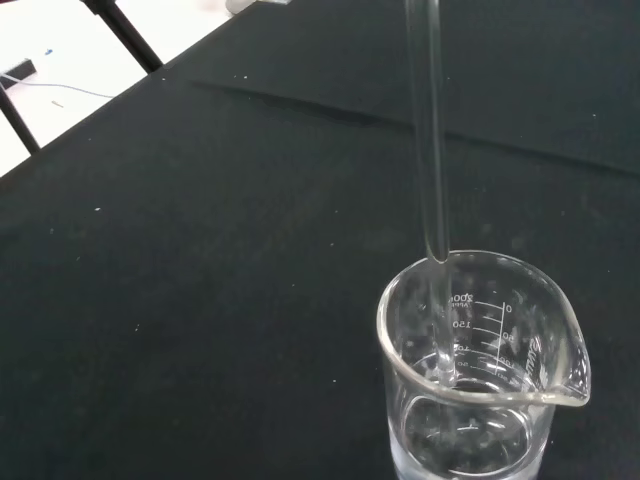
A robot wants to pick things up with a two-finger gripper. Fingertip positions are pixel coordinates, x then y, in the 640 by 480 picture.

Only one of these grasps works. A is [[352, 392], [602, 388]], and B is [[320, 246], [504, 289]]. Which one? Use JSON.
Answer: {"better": "A", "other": "finger_hits_object"}

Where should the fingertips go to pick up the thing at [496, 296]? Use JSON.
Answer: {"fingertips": [[356, 349], [604, 386]]}

